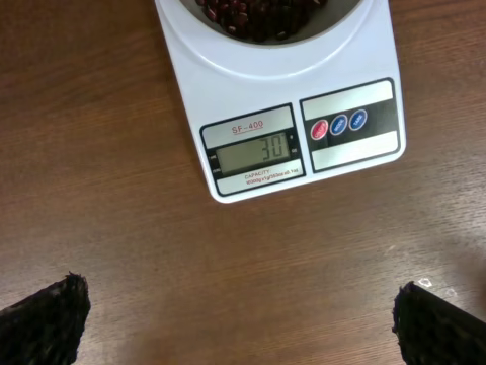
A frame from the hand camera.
Question: Distance of the display @ x=265, y=150 from the lens?
Answer: Around 24.3 cm.

Question: Edge to edge, how wide is the display @ x=265, y=150?
Answer: Around 1.9 cm.

Question: So how far away from us is the red button @ x=320, y=128 in this picture?
Answer: Around 24.0 cm.

Question: Tell me how long the display @ x=265, y=150 is, end to end.
Answer: Around 5.1 cm.

Question: Estimate how far from the lens the scale is.
Answer: Around 23.3 cm.

Question: In the actual world, the scale @ x=293, y=101 is how far from the red button @ x=320, y=128?
Answer: Around 2.8 cm.

